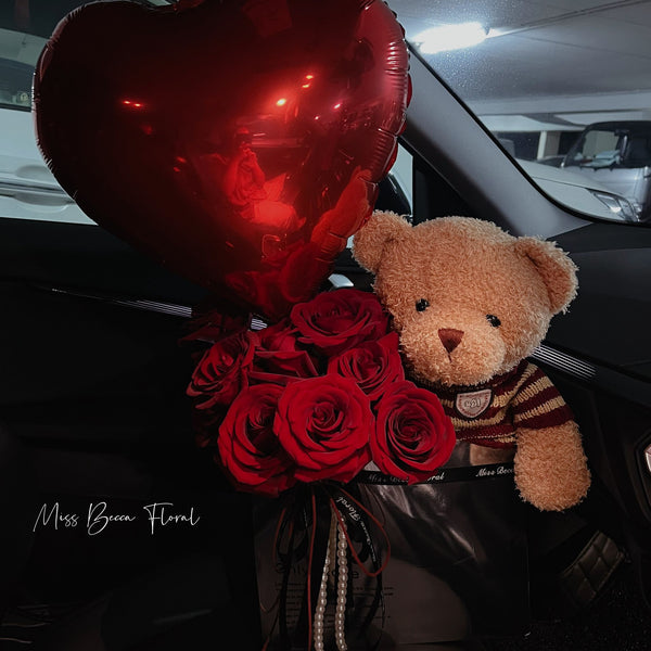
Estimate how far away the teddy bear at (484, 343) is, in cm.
82.6
